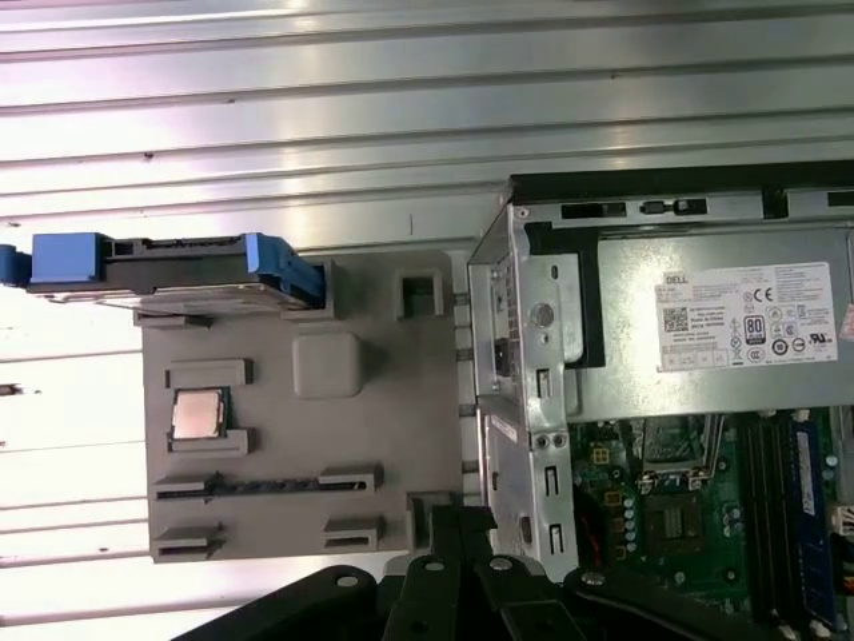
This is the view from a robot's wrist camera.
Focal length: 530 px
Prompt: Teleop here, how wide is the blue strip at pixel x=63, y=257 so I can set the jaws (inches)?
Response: 1.1 inches

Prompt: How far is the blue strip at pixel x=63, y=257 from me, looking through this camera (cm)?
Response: 21.6 centimeters

